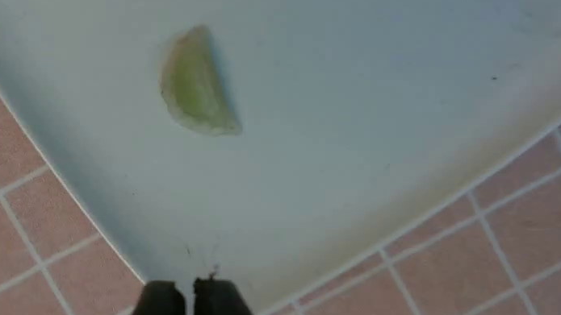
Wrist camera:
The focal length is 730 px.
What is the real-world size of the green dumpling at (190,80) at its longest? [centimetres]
Estimated 4.5 cm.
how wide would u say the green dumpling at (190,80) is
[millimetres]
It's about 26 mm across.
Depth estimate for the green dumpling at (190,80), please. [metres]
0.320 m, roughly.
